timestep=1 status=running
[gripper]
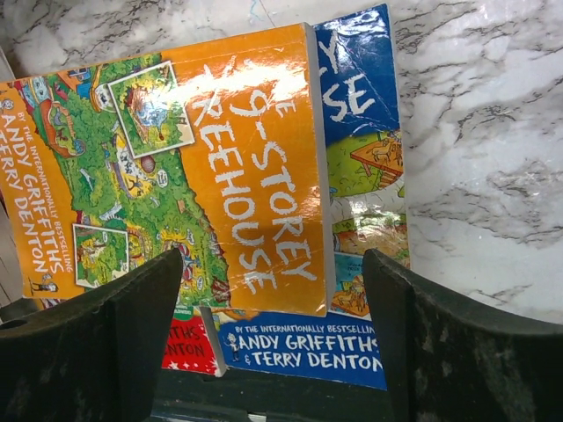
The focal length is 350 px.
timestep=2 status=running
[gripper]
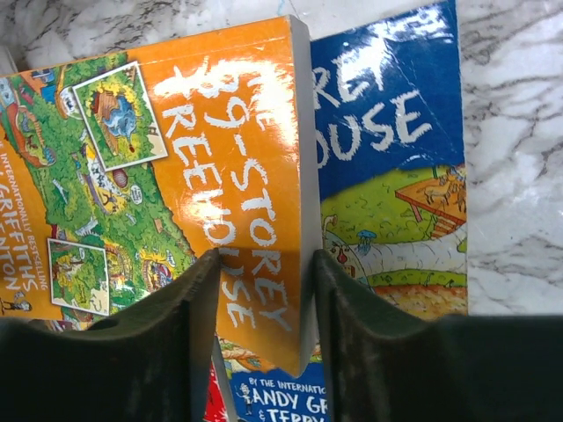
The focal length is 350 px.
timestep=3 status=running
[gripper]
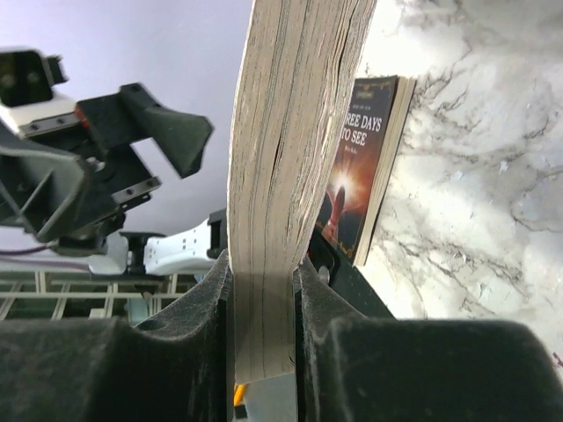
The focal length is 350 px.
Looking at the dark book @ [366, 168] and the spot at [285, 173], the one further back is the dark book @ [366, 168].
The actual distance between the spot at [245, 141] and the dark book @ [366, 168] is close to 31.5 centimetres.
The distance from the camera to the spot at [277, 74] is 9.2 centimetres.
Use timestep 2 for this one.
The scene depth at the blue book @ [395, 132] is 12.3 centimetres.
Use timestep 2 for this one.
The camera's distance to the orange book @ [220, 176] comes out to 13.1 centimetres.
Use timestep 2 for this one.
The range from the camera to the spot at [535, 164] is 13.1 centimetres.
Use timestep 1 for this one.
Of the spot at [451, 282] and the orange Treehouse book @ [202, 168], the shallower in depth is the orange Treehouse book @ [202, 168].
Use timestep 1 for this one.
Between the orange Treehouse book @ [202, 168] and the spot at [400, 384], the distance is 12.3 centimetres.
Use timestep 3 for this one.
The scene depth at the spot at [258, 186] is 10.1 centimetres.
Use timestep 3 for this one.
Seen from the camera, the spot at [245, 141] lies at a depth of 9.7 centimetres.
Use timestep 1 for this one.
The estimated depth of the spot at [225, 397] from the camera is 28.8 centimetres.
